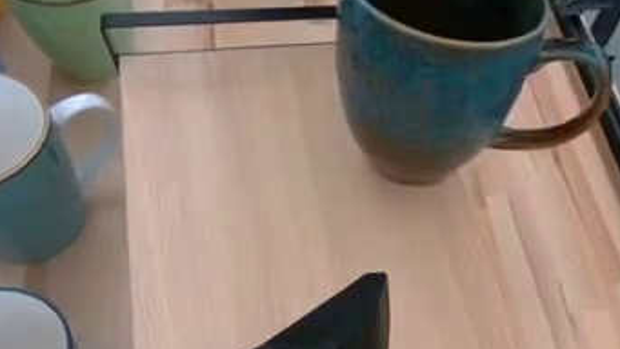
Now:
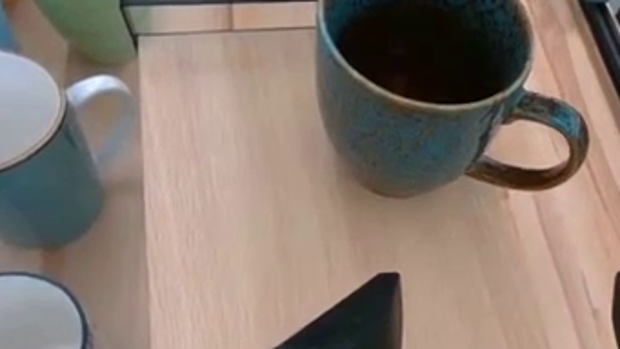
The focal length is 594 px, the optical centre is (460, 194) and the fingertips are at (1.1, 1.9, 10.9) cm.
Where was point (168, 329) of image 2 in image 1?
[150, 339]
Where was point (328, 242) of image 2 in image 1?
[306, 250]
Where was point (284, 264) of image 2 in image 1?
[264, 271]
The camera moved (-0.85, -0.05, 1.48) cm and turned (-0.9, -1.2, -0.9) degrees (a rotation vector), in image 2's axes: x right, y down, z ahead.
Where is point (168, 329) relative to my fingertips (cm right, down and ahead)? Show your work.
Match in image 1: (150, 339)
Lens distortion: small
Corrected for the turn = (150, 339) rotated by (0.9, 1.2, 0.9) degrees = (165, 323)
Disparity in y = 323 - 329 = -6 px, too small to triangulate
Depth ≈ 28.4 cm
Right of the camera = (x - centre x) * depth / focal length = (168 - 460) * 28.4 / 594 = -14.0 cm
Down from the camera = (y - centre y) * depth / focal length = (329 - 194) * 28.4 / 594 = 6.5 cm
From the fingertips = (right, down, depth) - fingertips = (-14.0, 6.5, 28.4) - (1.1, 1.9, 10.9) = (-15.1, 4.6, 17.5) cm
Between the fingers? no
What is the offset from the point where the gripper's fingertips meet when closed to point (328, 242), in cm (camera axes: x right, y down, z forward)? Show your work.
Match in image 1: (306, 250)
Lens distortion: small
Corrected for the turn = (306, 250) rotated by (0.9, 1.2, 0.9) degrees = (319, 238)
Disparity in x = 319 - 328 = -9 px, too small to triangulate
Depth ≈ 32.7 cm
Right of the camera = (x - centre x) * depth / focal length = (328 - 460) * 32.7 / 594 = -7.3 cm
Down from the camera = (y - centre y) * depth / focal length = (242 - 194) * 32.7 / 594 = 2.6 cm
From the fingertips = (right, down, depth) - fingertips = (-7.3, 2.6, 32.7) - (1.1, 1.9, 10.9) = (-8.4, 0.7, 21.8) cm
Between the fingers? no
